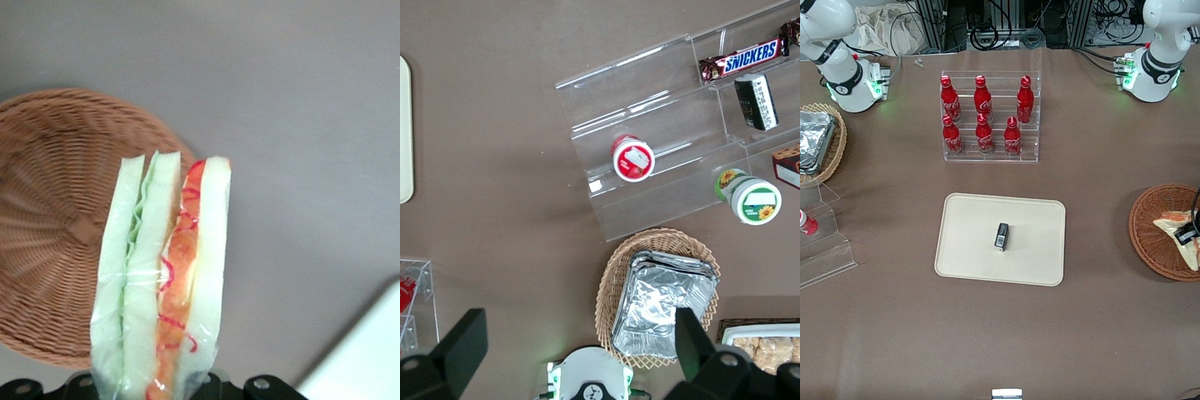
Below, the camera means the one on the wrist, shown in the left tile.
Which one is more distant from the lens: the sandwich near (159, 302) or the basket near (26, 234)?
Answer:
The basket, I'd say.
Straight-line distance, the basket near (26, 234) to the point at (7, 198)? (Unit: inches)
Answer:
I get 1.7 in.
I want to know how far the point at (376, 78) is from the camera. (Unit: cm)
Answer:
Close to 38.0 cm.
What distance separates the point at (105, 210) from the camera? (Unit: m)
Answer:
Estimated at 0.394 m.
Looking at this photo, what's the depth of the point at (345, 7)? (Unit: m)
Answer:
Roughly 0.369 m from the viewpoint.
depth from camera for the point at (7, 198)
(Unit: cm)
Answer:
That's 38.2 cm.
